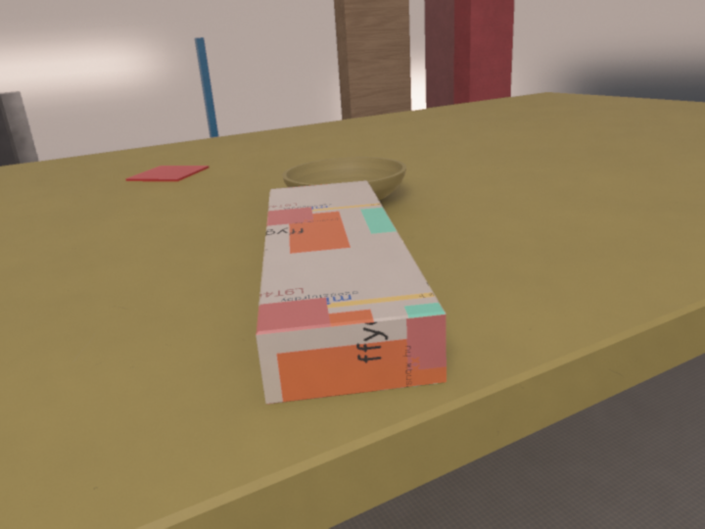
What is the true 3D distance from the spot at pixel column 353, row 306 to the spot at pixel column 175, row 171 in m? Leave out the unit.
0.422
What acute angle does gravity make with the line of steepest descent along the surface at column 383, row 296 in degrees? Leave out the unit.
90
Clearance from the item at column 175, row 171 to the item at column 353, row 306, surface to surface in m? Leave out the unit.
0.203
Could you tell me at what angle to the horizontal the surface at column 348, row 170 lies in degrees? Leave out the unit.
55
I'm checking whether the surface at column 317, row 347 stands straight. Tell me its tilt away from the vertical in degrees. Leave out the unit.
0
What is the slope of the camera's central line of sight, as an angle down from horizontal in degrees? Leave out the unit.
22
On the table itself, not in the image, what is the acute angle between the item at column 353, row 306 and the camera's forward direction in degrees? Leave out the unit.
5
